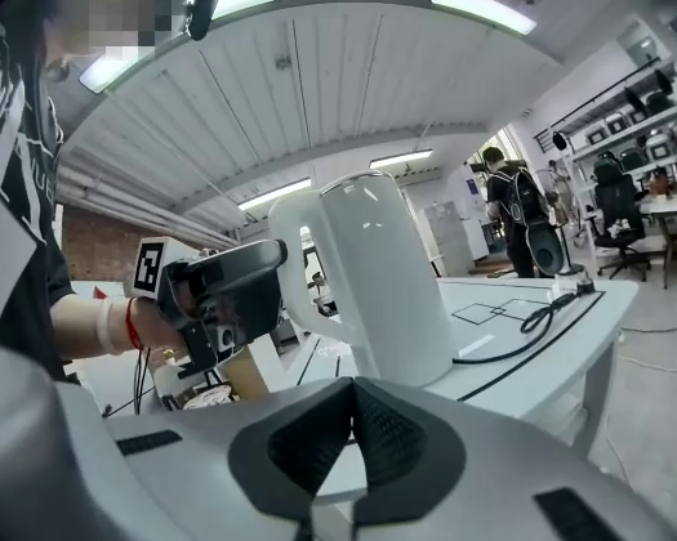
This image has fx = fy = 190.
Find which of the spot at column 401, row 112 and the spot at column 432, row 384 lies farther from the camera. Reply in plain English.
Ranking the spot at column 401, row 112 and the spot at column 432, row 384 by depth, the farther comes out as the spot at column 401, row 112.
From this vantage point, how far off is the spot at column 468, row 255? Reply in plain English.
The spot at column 468, row 255 has a depth from the camera of 3.88 metres.
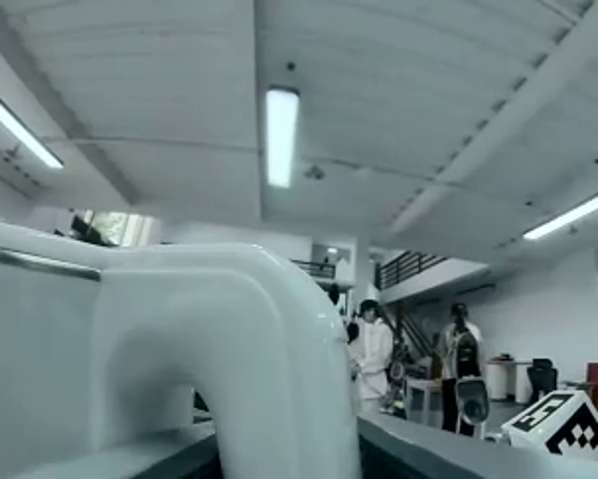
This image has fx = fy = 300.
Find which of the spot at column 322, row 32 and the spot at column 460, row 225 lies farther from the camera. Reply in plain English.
Ranking the spot at column 322, row 32 and the spot at column 460, row 225 by depth, the farther comes out as the spot at column 460, row 225.
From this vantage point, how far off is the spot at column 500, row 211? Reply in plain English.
The spot at column 500, row 211 has a depth from the camera of 3.41 metres.
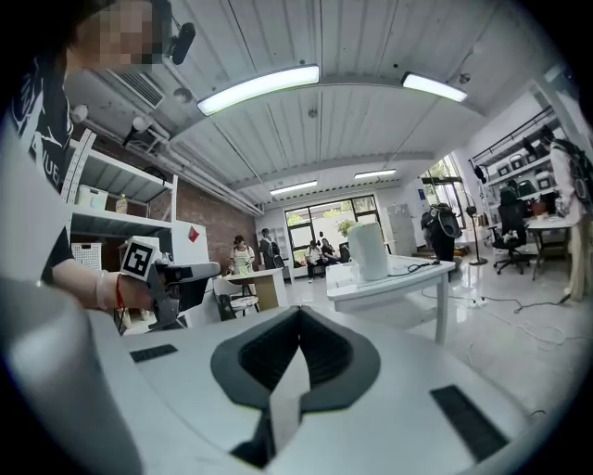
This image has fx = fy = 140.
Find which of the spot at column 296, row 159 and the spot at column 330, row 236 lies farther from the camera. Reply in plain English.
Ranking the spot at column 296, row 159 and the spot at column 330, row 236 by depth, the farther comes out as the spot at column 330, row 236.
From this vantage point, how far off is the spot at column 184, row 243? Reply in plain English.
The spot at column 184, row 243 has a depth from the camera of 1.34 metres.
